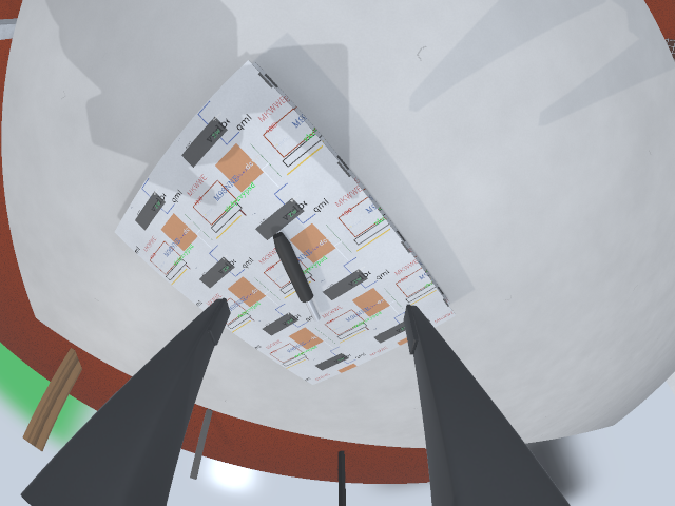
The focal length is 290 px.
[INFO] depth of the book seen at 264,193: 12.4 cm
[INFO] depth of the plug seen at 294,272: 13.8 cm
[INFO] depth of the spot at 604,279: 17.7 cm
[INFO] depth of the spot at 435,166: 13.0 cm
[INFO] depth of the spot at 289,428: 28.9 cm
